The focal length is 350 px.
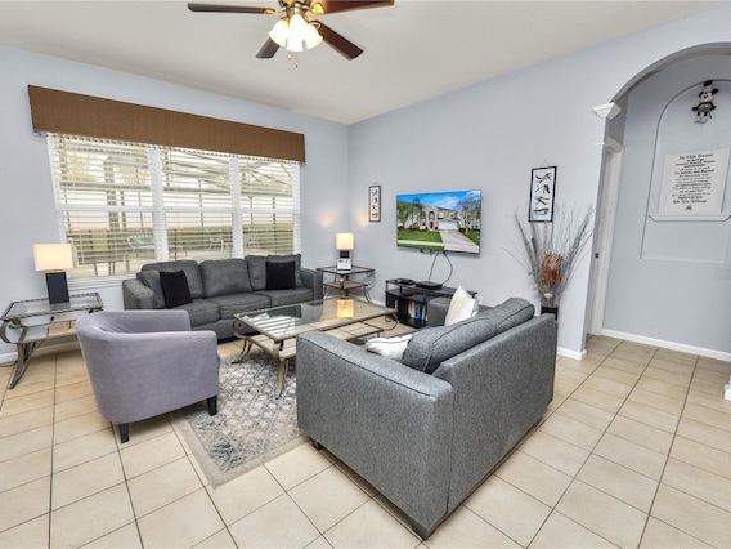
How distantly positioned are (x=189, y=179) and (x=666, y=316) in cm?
546

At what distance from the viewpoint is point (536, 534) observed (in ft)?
5.17

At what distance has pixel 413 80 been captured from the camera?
148 inches

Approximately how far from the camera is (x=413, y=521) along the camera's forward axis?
1.53 meters

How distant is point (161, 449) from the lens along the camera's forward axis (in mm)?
2040

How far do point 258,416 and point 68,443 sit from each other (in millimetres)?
1122

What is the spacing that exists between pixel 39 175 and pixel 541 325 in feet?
14.6

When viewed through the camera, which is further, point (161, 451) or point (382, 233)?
point (382, 233)

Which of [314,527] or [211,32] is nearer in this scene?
[314,527]

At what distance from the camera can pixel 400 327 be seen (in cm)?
434

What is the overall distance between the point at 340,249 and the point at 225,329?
86.0 inches

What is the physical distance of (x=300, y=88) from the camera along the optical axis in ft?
12.9

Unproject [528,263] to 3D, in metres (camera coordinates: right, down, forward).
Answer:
(1.68, -0.11, 3.71)

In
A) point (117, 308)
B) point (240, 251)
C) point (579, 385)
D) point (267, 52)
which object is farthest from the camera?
point (240, 251)

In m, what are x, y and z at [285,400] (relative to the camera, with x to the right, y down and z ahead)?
(-0.61, 0.95, 2.60)

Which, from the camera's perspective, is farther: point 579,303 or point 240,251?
point 240,251

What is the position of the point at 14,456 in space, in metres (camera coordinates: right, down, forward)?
(-2.03, 1.05, 1.92)

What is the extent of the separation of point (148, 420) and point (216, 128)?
330 cm

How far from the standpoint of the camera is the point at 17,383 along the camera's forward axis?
273 cm

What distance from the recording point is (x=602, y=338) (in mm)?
4116

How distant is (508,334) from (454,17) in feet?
7.65

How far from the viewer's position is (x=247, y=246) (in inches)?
185

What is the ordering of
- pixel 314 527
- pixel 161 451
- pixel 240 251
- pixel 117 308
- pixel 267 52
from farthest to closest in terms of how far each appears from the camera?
pixel 240 251 → pixel 117 308 → pixel 267 52 → pixel 161 451 → pixel 314 527
